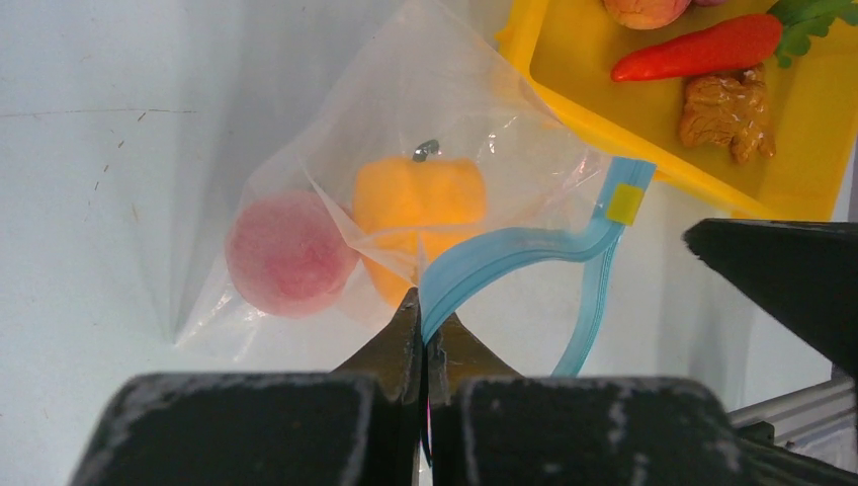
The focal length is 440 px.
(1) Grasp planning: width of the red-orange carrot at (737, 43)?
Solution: The red-orange carrot at (737, 43): about 3.6 cm.
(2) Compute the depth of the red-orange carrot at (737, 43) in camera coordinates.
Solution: The camera is 37.2 cm from the red-orange carrot at (737, 43).
